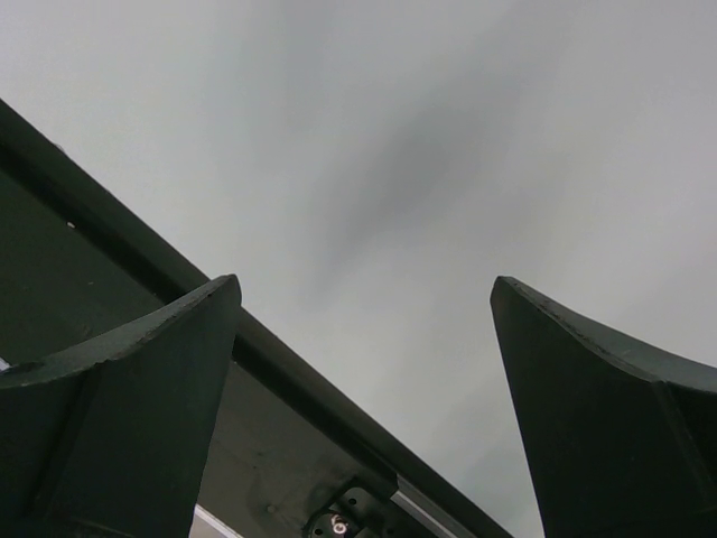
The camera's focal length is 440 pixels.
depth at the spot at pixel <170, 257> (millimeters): 313
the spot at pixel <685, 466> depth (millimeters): 63
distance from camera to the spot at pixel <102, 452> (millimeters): 79
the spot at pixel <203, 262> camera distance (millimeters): 312
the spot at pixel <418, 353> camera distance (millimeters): 320
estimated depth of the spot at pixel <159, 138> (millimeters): 295
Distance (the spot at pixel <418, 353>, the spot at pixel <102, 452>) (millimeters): 258
